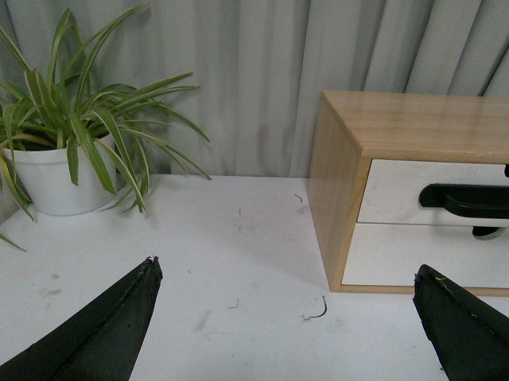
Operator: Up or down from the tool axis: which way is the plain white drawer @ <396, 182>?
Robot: down
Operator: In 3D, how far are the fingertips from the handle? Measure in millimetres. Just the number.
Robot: 319
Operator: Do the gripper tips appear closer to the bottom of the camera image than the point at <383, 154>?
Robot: yes
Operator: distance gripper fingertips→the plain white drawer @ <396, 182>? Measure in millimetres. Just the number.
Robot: 277
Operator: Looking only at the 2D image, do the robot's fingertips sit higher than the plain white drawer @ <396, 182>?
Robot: no
